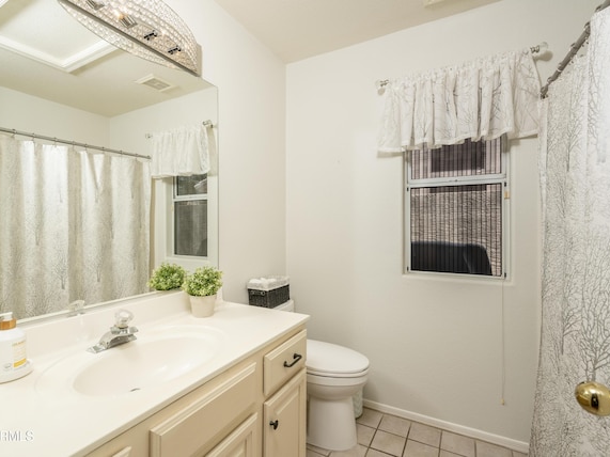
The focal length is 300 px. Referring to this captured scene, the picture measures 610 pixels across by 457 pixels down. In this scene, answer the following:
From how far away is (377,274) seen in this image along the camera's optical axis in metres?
1.95

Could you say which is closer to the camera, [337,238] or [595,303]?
[595,303]

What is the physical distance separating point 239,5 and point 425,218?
1.63 metres

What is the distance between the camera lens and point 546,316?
129 centimetres

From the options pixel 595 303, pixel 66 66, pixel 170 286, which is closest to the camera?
pixel 595 303

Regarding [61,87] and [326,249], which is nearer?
[61,87]

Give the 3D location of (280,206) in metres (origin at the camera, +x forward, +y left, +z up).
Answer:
(2.17, 0.19, 0.16)

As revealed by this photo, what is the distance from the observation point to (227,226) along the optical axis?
169 cm

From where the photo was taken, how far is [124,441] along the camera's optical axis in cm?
60

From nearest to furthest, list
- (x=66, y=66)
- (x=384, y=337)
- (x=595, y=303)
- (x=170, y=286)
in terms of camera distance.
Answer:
1. (x=595, y=303)
2. (x=66, y=66)
3. (x=170, y=286)
4. (x=384, y=337)

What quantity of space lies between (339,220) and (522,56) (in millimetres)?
1331

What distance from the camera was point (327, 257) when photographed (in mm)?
2107

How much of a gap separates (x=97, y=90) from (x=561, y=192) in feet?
5.91

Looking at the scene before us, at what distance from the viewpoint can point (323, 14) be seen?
1.69 m

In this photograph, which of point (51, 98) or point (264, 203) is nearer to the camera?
point (51, 98)

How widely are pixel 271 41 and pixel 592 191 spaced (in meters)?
1.87

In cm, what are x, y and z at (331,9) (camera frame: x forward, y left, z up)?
(165, -15, 122)

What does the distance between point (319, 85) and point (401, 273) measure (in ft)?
4.67

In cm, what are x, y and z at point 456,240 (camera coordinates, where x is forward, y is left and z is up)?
(180, -91, -7)

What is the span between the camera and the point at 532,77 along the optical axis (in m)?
1.55

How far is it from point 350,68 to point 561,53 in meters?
1.12

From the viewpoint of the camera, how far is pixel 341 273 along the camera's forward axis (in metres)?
2.06

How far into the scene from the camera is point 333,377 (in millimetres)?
1541
